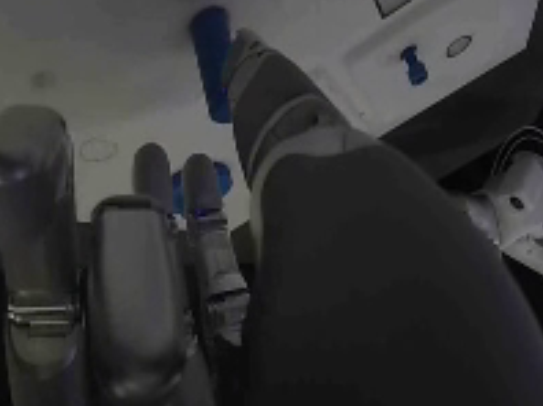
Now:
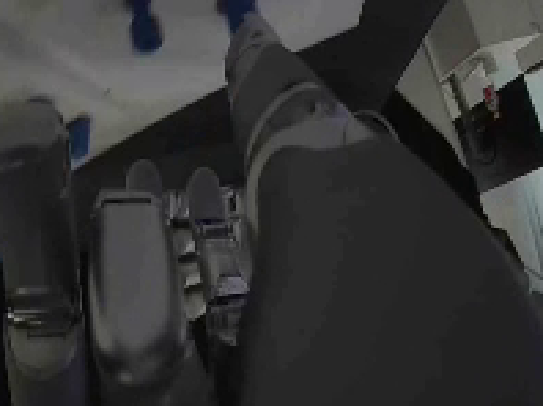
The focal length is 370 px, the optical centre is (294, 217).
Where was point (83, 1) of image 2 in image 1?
[375, 53]
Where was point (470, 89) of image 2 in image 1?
out of view
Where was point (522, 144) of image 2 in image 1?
out of view
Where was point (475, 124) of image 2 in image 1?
out of view
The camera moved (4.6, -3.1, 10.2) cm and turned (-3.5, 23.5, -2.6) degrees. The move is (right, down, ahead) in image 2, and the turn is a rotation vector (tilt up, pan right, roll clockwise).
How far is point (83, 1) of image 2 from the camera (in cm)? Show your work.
In image 1: (375, 53)
Lens distortion: too large to triangulate
Depth by eye ≈ 12.2 cm
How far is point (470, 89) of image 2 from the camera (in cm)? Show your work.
In image 1: out of view, so can't triangulate
Depth by eye ≈ 163.0 cm
